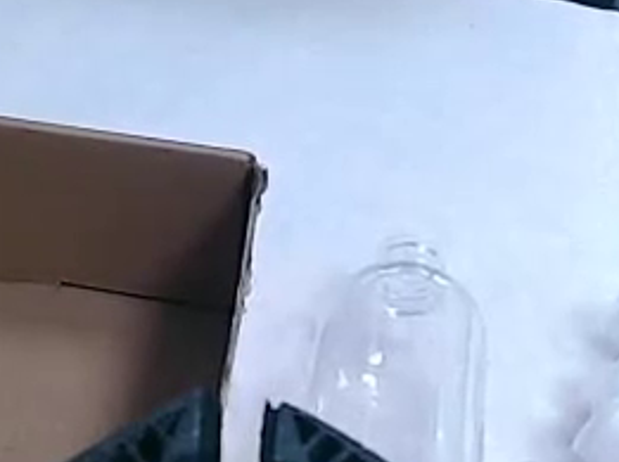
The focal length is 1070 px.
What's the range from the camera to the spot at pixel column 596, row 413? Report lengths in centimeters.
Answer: 26.2 centimeters.
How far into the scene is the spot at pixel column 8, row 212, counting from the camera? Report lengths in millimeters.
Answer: 272 millimeters.
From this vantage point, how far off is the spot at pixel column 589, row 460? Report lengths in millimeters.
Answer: 260 millimeters.
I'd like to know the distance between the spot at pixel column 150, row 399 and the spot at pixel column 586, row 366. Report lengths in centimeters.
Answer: 11.8 centimeters.
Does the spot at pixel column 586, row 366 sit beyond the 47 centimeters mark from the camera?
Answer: No.
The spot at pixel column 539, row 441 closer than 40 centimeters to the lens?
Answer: Yes.
